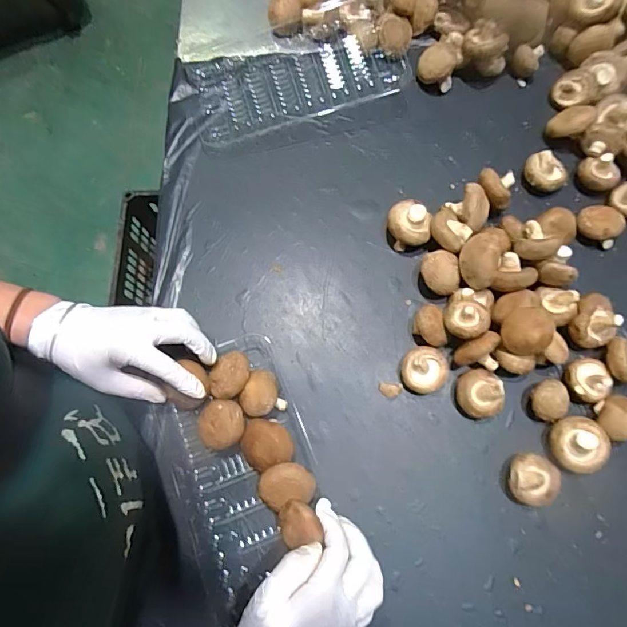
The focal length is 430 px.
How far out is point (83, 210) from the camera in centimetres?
143.1

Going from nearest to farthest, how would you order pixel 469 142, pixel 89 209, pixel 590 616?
1. pixel 590 616
2. pixel 469 142
3. pixel 89 209

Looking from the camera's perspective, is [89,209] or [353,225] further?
[89,209]

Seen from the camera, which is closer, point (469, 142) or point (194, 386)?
point (194, 386)

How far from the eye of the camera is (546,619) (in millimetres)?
367

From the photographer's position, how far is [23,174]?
1487 millimetres

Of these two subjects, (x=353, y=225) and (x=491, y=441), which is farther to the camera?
(x=353, y=225)

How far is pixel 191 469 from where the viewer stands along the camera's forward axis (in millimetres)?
400

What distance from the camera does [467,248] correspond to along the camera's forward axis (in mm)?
407

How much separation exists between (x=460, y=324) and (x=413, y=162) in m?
0.206

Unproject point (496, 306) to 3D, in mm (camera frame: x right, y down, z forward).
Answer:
(175, -6, 415)

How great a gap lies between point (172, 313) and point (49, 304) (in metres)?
0.101

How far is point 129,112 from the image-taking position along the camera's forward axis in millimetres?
1503

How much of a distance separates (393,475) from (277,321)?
183 mm

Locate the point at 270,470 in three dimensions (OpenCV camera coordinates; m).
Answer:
(-0.037, 0.135, 0.372)

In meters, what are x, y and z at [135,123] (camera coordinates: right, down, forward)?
(-0.606, -0.649, 1.482)

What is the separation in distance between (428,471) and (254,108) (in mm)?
437

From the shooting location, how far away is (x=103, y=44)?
160.3 centimetres

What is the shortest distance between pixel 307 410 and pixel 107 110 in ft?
5.042

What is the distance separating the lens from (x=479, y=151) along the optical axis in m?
0.494

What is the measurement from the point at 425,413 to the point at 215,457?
202 millimetres

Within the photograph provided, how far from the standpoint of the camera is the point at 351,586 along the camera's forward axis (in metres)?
0.325

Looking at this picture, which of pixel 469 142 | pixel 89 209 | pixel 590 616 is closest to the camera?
pixel 590 616
